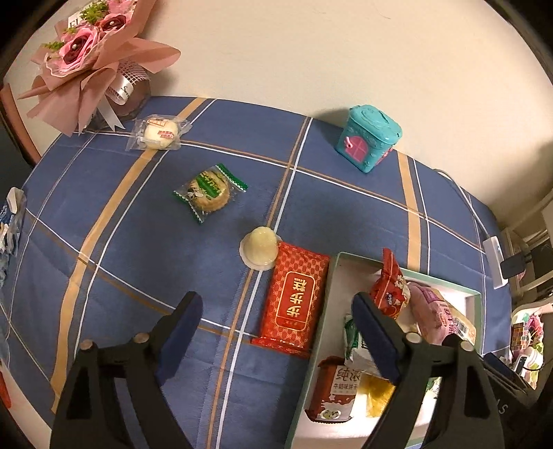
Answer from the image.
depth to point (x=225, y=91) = 34.4 centimetres.
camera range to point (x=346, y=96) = 30.6 centimetres.
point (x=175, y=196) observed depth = 25.1 centimetres.
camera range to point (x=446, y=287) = 23.0 centimetres.
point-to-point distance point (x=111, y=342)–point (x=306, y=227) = 27.4 centimetres.
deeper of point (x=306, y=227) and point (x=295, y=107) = Point (x=295, y=107).
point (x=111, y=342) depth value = 16.5 centimetres.
